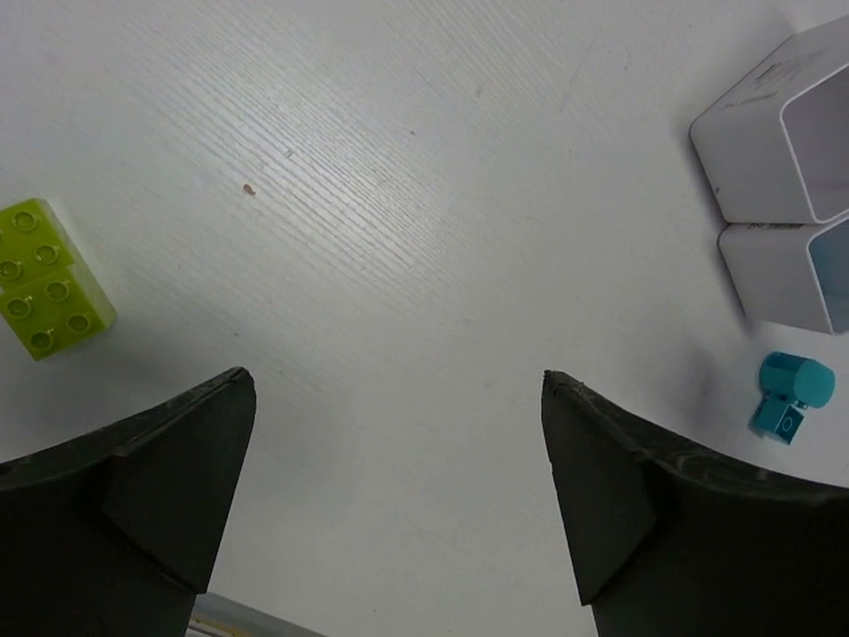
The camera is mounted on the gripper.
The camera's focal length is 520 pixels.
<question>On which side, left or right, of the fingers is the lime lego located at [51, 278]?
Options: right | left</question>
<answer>left</answer>
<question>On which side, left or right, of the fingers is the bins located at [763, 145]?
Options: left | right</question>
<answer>right</answer>
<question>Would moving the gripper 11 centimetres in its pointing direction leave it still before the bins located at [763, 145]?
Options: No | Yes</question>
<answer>Yes</answer>
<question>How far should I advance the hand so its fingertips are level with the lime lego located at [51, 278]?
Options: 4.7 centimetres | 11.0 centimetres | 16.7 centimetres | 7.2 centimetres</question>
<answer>7.2 centimetres</answer>
